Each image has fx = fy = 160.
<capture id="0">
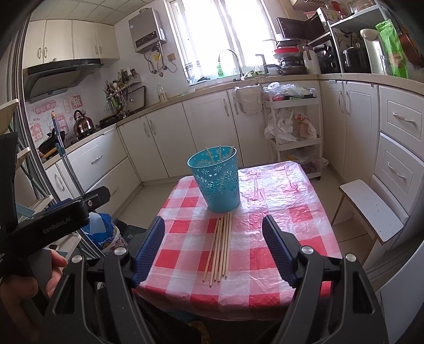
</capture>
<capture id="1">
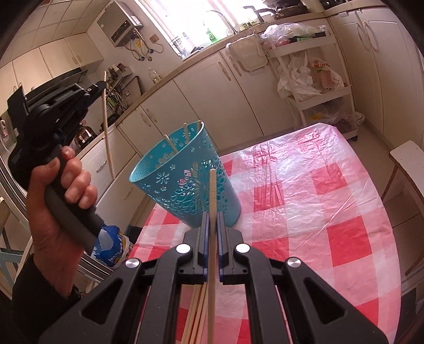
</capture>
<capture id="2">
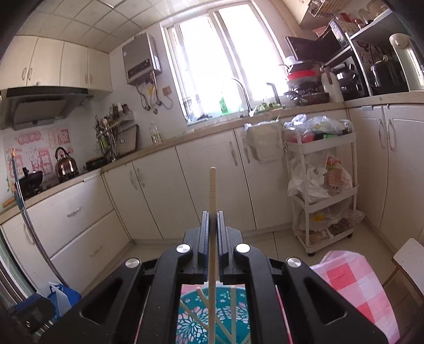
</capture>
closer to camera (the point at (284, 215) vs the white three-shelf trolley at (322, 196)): the white three-shelf trolley at (322, 196)
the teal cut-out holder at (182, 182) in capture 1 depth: 195 mm
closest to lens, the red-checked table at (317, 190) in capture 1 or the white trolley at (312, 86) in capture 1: the red-checked table
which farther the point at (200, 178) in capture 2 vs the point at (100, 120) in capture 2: the point at (100, 120) in capture 2
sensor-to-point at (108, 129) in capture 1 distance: 1222 mm
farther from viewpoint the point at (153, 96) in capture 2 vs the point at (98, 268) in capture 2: the point at (153, 96) in capture 2
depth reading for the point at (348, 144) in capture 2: 684 mm
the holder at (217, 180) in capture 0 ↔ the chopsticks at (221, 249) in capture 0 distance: 168 mm
